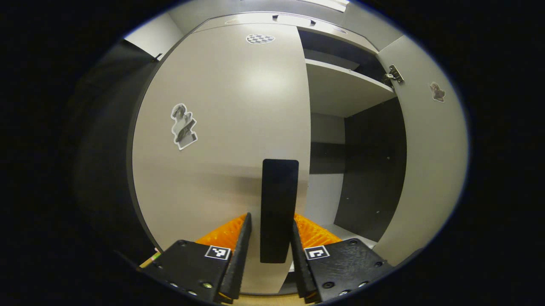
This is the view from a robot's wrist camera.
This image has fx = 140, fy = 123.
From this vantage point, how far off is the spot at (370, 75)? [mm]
The spot at (370, 75) sits about 230 mm away.
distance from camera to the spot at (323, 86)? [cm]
Somewhere near 22.5 cm.
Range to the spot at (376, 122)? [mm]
270 mm, roughly.
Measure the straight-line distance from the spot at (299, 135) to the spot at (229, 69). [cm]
~12.8 cm
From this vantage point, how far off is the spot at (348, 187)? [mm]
It's roughly 402 mm from the lens.
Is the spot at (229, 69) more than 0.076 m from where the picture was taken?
Yes
